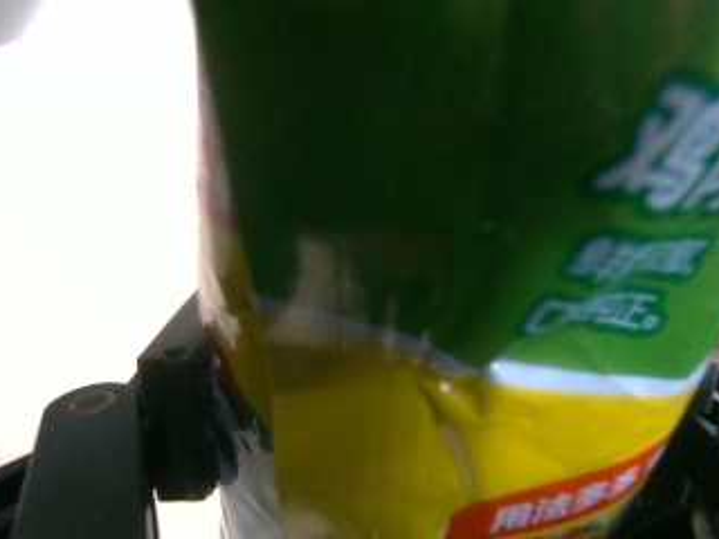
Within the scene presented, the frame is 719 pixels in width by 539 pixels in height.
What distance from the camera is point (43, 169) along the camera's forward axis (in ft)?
0.68

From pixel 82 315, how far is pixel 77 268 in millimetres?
21

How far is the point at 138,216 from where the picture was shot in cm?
23.7

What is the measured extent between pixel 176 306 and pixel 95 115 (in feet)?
0.36

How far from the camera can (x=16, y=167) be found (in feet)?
0.65

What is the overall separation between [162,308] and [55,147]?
0.287ft

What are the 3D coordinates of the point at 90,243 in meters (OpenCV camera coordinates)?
(-0.116, -0.011, 0.209)

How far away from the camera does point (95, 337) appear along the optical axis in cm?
19.1

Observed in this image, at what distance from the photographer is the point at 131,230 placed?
23.0cm

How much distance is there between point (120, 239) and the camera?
0.728 feet

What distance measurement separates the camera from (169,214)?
0.26m

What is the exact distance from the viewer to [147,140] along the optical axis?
0.874 ft

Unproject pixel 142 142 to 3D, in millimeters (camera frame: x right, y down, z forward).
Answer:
(-118, -69, 263)

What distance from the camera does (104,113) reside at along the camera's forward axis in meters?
0.25

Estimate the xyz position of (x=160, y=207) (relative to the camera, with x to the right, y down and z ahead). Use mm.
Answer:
(-103, -32, 251)

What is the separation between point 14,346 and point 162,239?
9.0 centimetres
